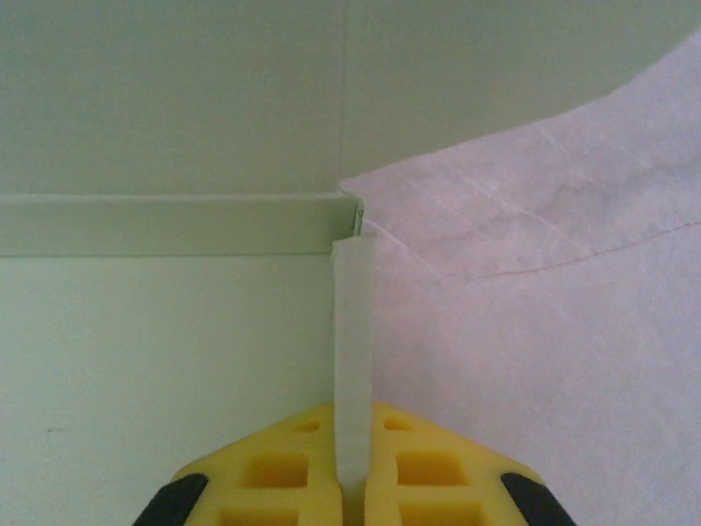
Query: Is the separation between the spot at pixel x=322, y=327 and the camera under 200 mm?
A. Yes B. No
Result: A. Yes
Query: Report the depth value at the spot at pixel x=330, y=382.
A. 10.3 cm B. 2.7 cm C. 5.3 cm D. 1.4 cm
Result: A. 10.3 cm
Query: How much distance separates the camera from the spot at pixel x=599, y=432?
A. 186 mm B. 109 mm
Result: B. 109 mm
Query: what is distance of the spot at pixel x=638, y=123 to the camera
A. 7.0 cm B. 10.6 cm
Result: B. 10.6 cm
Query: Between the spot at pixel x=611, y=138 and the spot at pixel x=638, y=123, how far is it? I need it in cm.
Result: 0.8 cm
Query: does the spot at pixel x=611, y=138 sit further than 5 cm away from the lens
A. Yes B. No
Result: A. Yes
